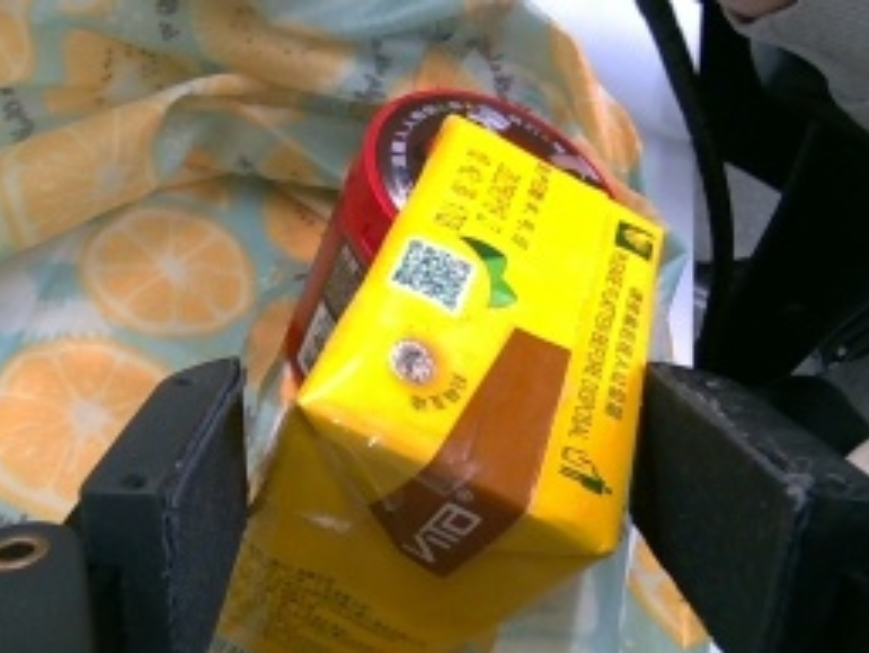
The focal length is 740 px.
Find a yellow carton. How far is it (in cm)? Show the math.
Pixel: (441, 499)
Edge pixels: (313, 371), (617, 540)
Apparent size = √((617 − 313)² + (540 − 371)²) = 348 px
Physical size ≈ 4.1 cm
Distance = focal length × physical size ÷ apparent size = 740 × 4.1 ÷ 348 = 8.7 cm
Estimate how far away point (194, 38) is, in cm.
20.3
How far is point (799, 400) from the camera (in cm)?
38.6
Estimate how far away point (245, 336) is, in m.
0.21
